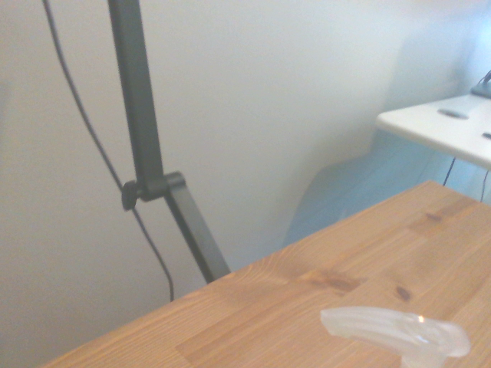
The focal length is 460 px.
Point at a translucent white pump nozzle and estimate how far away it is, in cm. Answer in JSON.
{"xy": [399, 330], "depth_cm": 41.0}
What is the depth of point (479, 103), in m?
1.21
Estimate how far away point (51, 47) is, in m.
0.53
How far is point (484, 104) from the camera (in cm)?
121.2
